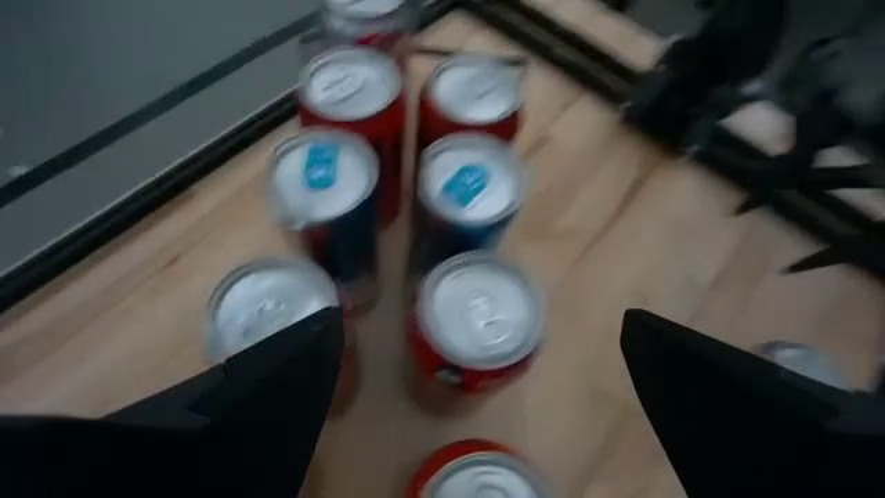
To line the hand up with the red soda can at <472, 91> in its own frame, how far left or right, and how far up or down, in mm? right 5 millimeters; up 55 millimeters
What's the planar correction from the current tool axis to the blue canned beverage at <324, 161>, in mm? left 67 millimeters; up 24 millimeters
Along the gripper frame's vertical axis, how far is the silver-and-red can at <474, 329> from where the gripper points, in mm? down 42 millimeters
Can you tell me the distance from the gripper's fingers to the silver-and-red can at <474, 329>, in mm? about 85 millimeters
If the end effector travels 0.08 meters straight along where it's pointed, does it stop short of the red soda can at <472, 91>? yep
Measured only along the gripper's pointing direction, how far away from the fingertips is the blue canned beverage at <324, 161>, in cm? about 11.4 centimeters
